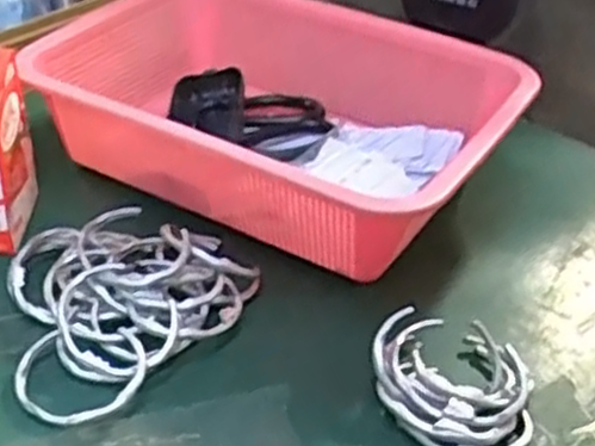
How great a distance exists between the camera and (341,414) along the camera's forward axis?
17.05 inches

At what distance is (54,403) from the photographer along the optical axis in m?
0.42

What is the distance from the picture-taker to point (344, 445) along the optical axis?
41.8 cm

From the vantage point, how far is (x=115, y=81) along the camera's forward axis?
0.62 meters

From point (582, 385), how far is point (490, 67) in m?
0.22

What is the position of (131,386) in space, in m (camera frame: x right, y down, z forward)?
(-0.081, 0.080, 0.419)

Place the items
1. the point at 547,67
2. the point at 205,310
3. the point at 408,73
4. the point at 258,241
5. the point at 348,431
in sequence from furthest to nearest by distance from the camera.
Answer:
the point at 547,67, the point at 408,73, the point at 258,241, the point at 205,310, the point at 348,431

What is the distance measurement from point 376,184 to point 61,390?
23.8cm

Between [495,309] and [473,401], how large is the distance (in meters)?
0.09

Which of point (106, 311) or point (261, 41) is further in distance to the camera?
point (261, 41)

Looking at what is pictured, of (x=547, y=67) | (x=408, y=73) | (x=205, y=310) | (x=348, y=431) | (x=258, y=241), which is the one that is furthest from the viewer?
(x=547, y=67)

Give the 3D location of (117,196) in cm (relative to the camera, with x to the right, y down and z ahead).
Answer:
(-12.1, -1.8, 57.6)

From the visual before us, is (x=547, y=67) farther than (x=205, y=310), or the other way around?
(x=547, y=67)

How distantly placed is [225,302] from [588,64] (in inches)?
19.10

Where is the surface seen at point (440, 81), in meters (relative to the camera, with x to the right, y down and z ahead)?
(0.099, -0.098, 0.613)

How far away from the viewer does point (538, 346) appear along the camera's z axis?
0.48 m

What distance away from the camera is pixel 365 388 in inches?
17.35

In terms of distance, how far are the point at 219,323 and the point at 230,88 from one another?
210 millimetres

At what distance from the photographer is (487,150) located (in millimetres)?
488

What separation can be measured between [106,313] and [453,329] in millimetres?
191

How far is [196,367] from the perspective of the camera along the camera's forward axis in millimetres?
450

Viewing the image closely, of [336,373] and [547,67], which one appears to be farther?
[547,67]

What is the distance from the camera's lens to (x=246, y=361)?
0.46m
